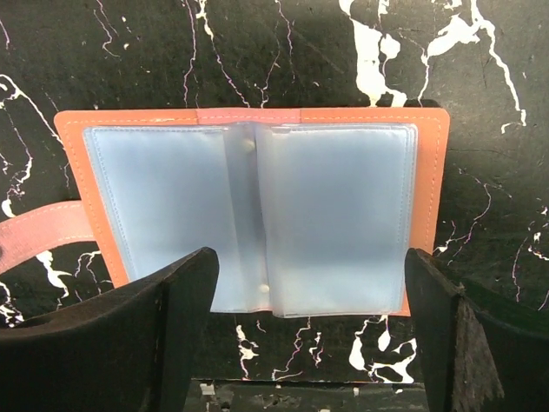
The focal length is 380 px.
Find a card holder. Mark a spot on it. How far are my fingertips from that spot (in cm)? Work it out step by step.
Where the fingertips would meet: at (308, 257), depth ≈ 14.9 cm
Card holder: at (285, 195), depth ≈ 16.1 cm
Forward = object depth − fingertip depth = 16.1 − 14.9 = 1.2 cm
Right of the fingertips ≈ -1.0 cm
Down from the fingertips ≈ -2.5 cm
Straight-line distance = √(forward² + right² + down²) = √(1.2² + (-1.0)² + (-2.5)²) = 2.9 cm
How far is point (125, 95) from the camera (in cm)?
15.2
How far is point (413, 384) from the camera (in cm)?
22.7
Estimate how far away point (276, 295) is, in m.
0.186
